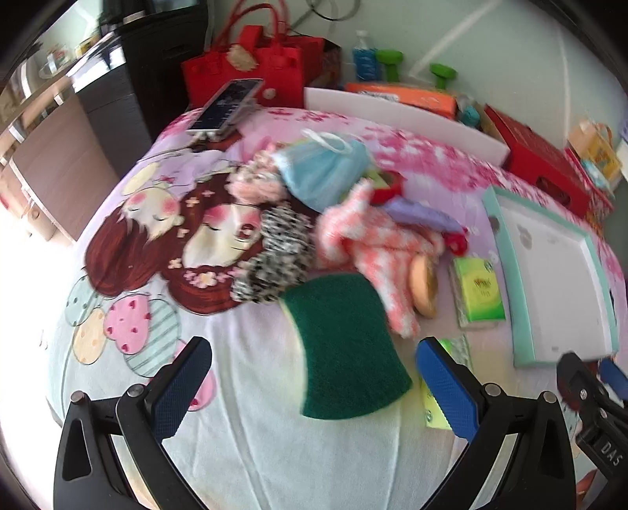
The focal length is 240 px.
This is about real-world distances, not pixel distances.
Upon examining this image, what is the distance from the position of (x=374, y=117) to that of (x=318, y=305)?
1.253ft

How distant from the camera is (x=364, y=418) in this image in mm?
149

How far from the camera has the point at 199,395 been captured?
15.4cm

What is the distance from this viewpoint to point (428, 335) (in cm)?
17.9

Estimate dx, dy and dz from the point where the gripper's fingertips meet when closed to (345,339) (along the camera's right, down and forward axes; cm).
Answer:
(2.1, 0.9, 1.9)

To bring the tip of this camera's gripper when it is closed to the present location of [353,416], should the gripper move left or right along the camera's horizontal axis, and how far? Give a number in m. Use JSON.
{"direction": "right", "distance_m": 0.025}

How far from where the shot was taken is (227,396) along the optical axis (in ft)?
0.511

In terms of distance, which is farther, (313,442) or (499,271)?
(499,271)

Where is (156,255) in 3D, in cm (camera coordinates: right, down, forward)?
(-16.2, -1.5, 21.3)

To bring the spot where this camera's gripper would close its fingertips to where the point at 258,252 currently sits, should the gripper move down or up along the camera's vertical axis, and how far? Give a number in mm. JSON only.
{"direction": "up", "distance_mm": 51}

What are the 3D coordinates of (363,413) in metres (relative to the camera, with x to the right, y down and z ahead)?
(0.031, 0.089, 0.128)

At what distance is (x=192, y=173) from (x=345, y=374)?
0.924ft

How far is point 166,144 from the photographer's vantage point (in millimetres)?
298

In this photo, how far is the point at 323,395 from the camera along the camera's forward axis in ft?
0.431

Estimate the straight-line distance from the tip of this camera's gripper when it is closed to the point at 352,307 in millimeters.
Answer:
40

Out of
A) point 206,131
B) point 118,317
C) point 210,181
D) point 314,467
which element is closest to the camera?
point 314,467

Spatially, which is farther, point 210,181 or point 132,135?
point 132,135

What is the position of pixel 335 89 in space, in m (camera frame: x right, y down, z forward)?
(0.060, -0.467, 0.494)

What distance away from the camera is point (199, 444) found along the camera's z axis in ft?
0.441

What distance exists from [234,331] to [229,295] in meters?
0.032

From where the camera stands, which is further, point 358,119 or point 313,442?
point 358,119

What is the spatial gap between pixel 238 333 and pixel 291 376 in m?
0.053

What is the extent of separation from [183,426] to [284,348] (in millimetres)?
108

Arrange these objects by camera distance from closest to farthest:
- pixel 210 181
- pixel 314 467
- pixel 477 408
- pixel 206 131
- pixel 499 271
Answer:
pixel 477 408 → pixel 314 467 → pixel 499 271 → pixel 210 181 → pixel 206 131

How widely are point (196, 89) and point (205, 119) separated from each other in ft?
0.666

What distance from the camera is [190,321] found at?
18.3cm

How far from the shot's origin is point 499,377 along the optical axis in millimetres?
155
